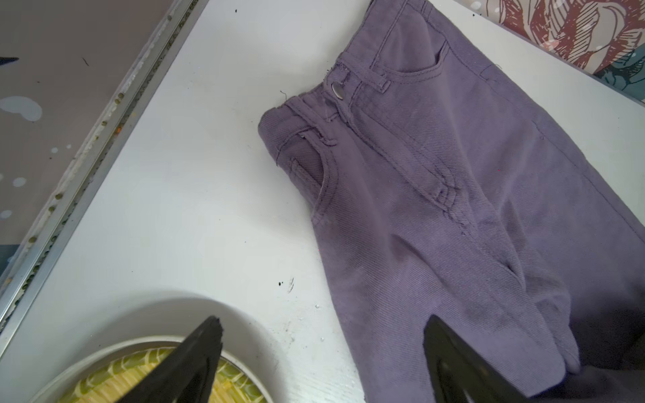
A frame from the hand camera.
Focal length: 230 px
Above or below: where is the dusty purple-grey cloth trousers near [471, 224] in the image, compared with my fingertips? above
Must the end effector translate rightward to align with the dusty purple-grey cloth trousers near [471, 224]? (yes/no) yes
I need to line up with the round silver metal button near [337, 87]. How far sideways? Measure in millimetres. 15 millimetres to the right
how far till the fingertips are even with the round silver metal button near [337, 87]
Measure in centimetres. approximately 17.6 centimetres
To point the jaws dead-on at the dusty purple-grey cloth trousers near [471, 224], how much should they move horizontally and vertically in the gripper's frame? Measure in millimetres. 134 millimetres to the right, 24 millimetres down
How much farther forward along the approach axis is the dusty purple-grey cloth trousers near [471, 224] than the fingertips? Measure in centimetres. approximately 10.8 centimetres
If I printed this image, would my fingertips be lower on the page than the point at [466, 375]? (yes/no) no
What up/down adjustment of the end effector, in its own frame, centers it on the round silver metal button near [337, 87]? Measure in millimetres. 78 millimetres up
